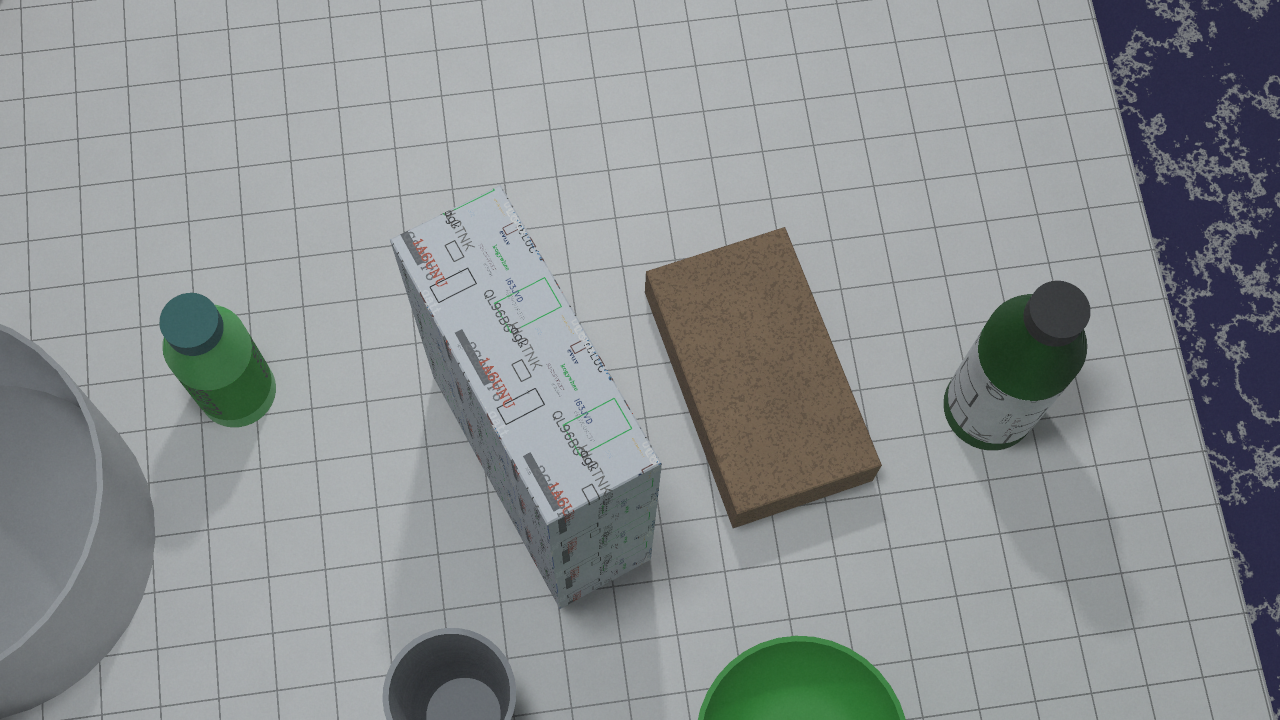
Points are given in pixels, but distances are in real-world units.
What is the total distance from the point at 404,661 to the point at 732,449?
216mm

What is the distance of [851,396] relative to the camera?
3.119 feet

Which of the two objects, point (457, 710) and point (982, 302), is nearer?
point (457, 710)

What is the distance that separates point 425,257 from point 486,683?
26.3 cm

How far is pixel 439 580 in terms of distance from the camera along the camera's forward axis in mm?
950

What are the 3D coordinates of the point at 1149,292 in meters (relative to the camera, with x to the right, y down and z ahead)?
(0.303, -0.040, 1.013)

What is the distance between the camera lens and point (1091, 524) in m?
0.967

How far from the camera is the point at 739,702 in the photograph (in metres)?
0.922

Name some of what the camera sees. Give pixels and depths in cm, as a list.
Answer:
- bottle [1018,366]: 86.3 cm

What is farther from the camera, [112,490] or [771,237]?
[771,237]

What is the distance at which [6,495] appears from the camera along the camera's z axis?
0.957 m

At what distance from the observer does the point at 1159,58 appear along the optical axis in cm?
192.7

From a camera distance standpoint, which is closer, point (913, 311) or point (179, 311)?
point (179, 311)

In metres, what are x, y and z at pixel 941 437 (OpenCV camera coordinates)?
(0.174, 0.045, 0.982)

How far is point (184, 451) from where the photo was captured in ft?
3.187

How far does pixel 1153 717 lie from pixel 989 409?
0.194 metres

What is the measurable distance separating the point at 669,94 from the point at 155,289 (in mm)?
330

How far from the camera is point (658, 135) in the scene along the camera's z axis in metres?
1.040
